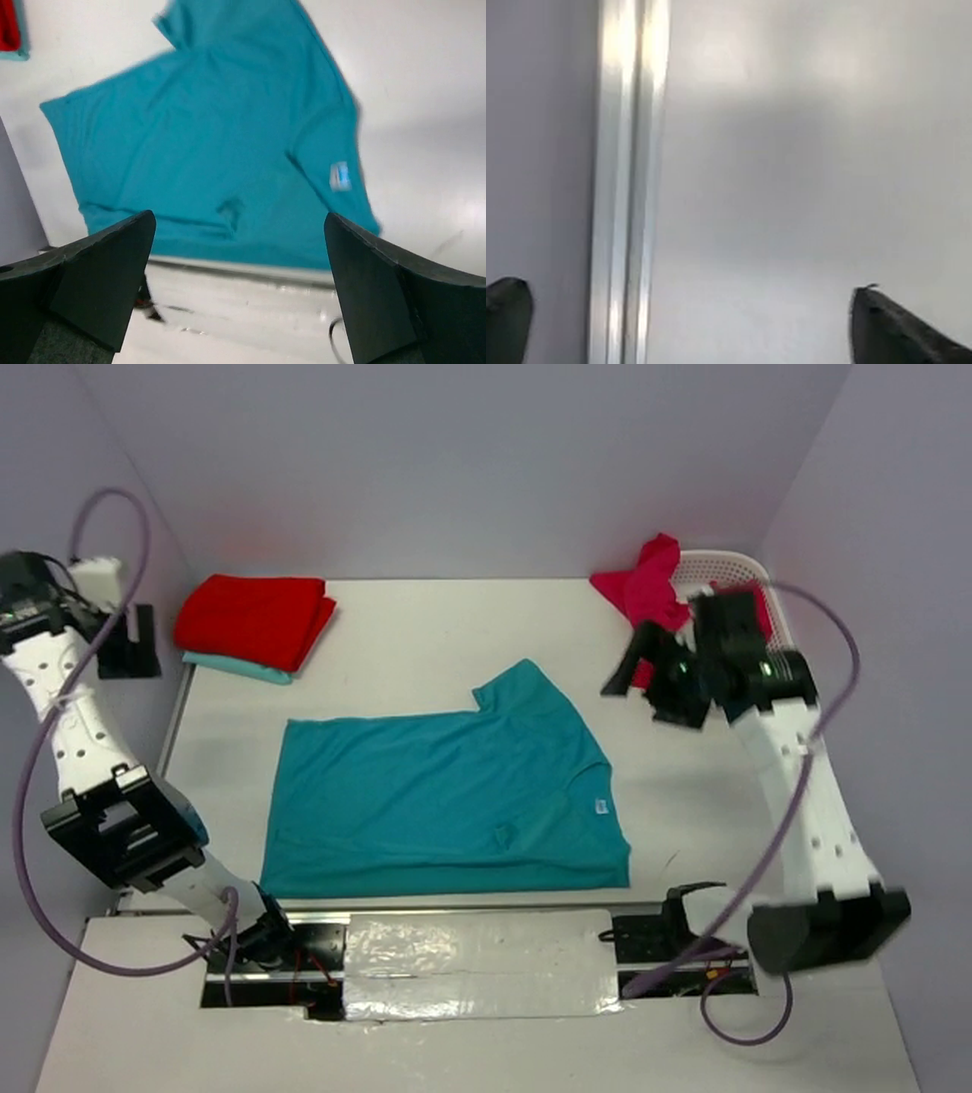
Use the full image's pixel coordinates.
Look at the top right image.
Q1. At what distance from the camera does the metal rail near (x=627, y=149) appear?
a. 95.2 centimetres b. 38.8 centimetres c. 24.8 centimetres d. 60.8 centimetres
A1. b. 38.8 centimetres

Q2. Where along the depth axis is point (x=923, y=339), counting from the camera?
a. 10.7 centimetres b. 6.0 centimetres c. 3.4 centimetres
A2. a. 10.7 centimetres

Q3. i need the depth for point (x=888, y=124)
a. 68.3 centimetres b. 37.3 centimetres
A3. b. 37.3 centimetres

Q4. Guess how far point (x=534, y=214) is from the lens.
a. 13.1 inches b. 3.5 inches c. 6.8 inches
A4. a. 13.1 inches

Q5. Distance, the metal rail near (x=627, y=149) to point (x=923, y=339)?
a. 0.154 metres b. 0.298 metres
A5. b. 0.298 metres

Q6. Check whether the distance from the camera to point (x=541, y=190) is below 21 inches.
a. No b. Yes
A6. b. Yes

